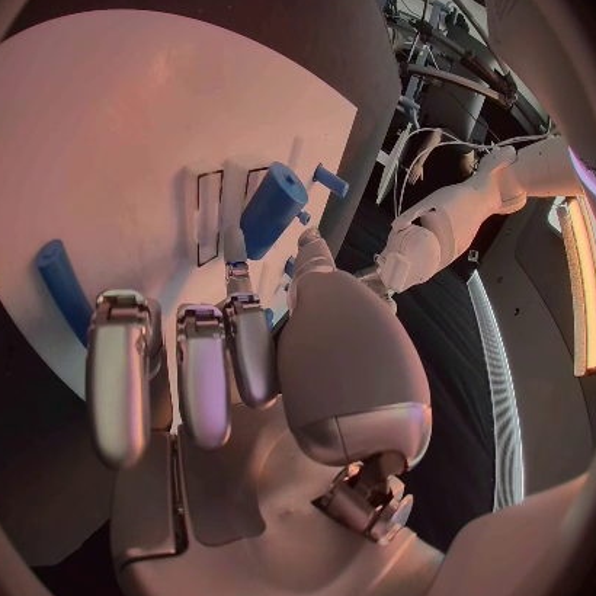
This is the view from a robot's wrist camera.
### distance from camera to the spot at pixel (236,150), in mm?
113

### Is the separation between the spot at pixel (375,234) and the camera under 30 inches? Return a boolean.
false

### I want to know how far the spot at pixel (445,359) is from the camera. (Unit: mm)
1232

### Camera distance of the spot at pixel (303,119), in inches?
6.1

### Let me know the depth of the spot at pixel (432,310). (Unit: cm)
150.2

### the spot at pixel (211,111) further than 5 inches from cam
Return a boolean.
false

